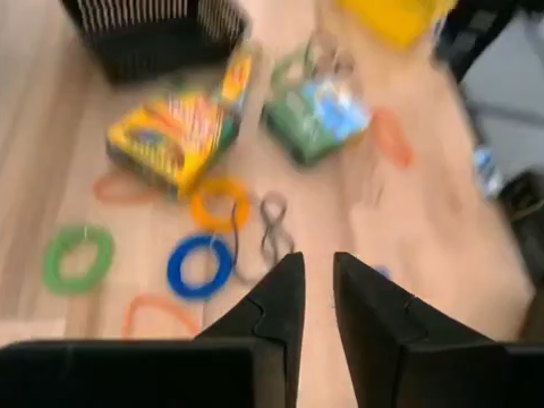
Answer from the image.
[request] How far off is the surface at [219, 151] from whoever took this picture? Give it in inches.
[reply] About 13.2 in.
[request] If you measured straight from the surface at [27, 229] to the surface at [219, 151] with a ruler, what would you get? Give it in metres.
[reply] About 0.160 m.
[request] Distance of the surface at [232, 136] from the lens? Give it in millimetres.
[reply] About 348 mm.
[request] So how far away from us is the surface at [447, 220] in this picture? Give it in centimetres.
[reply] About 38.3 cm.
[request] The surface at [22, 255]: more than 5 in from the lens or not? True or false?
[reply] True.
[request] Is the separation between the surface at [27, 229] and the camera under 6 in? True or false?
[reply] False.
